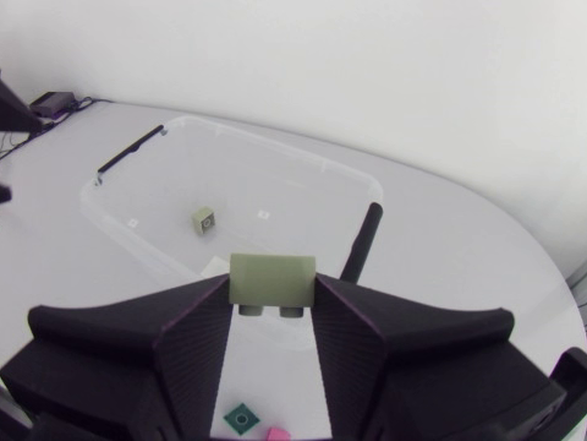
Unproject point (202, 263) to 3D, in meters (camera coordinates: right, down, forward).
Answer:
(-0.134, 0.065, 0.393)

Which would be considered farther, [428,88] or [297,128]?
[297,128]

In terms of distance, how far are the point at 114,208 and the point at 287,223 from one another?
0.734 ft

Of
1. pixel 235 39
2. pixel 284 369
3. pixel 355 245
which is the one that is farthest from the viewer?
pixel 235 39

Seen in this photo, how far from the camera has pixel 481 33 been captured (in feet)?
1.12

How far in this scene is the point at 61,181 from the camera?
0.47m

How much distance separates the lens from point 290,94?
0.58 meters

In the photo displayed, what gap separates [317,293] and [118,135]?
0.73 m

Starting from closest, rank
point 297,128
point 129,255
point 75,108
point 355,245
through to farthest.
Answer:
point 355,245, point 129,255, point 297,128, point 75,108

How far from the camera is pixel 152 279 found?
36.6 cm

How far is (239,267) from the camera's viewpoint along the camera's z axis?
0.319 feet

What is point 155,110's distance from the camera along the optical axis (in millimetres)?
689

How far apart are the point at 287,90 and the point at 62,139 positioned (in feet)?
2.20

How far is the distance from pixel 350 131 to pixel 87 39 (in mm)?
862

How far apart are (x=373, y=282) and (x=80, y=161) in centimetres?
69.4

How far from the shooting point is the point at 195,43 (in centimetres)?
53.0

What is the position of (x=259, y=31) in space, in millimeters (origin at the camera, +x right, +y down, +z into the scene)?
(-64, -391, 478)

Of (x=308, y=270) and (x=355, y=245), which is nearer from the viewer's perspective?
(x=308, y=270)

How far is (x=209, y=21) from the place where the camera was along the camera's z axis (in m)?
0.48

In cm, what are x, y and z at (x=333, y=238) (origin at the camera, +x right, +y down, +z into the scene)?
(5.0, 2.2, 34.6)

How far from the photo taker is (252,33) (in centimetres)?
48.6

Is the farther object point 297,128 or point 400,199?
point 297,128

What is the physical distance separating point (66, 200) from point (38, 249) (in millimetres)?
131
